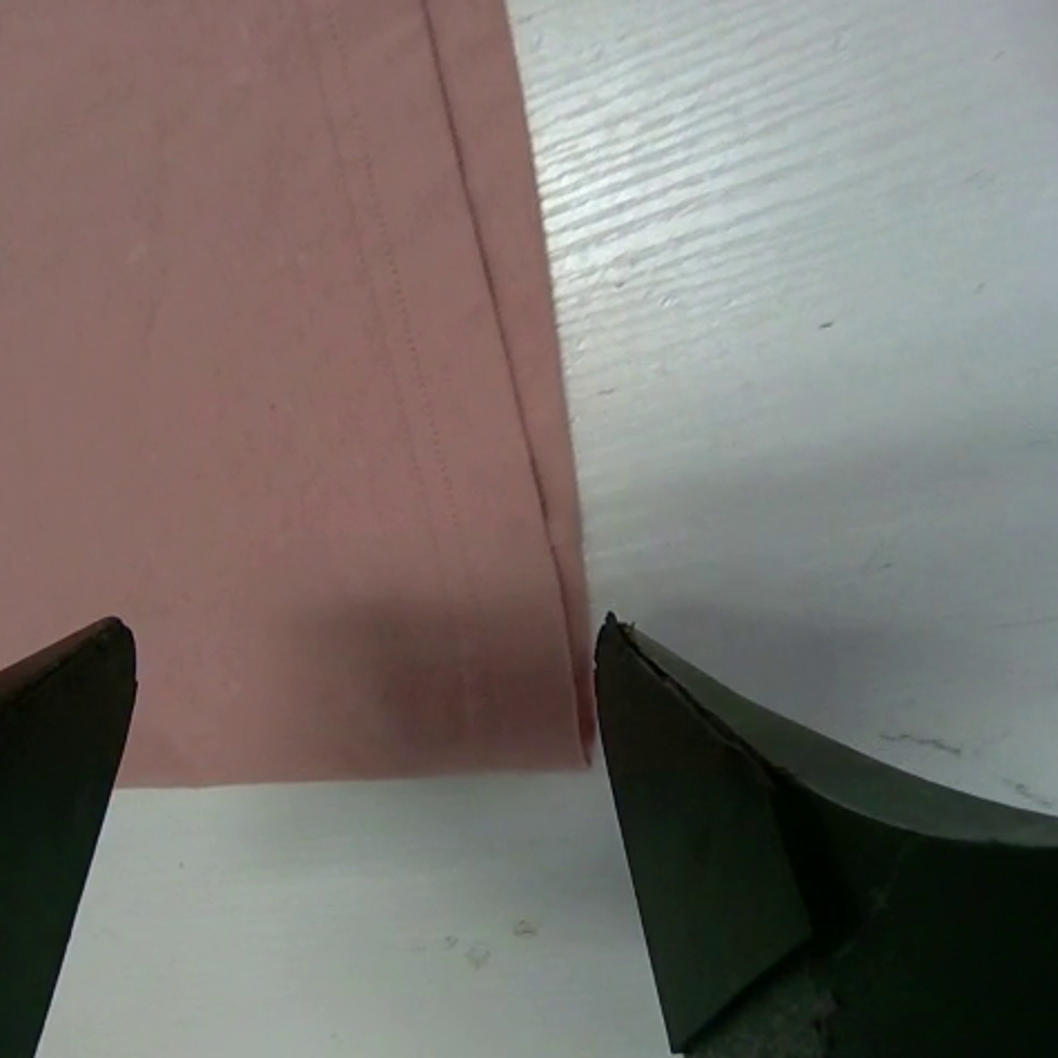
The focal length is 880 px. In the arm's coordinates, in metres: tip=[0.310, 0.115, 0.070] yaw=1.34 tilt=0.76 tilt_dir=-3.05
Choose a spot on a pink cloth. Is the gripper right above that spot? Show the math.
Pink cloth: pixel (130, 308)
Where the gripper would land: (445, 576)
Gap right in the picture ≈ -0.079 m
Gap up in the picture ≈ 0.062 m
Picture right, in the arm's axes = (cos(yaw), sin(yaw)) = (cos(1.34), sin(1.34)) = (0.229, 0.973)
Picture up, in the arm's axes = (-sin(yaw), cos(yaw)) = (-0.973, 0.229)
Move = gap right × picture right + gap up × picture up = -0.079 × (0.229, 0.973) + 0.062 × (-0.973, 0.229) = (-0.078, -0.063) m
Target = tip + move = (0.310, 0.115) + (-0.078, -0.063) = (0.232, 0.052) m
Distance to move = √((-0.078)² + (-0.063)²) = 0.100 m
Lined up (within 0.02 m)? 0.100 ≥ 0.02, so no
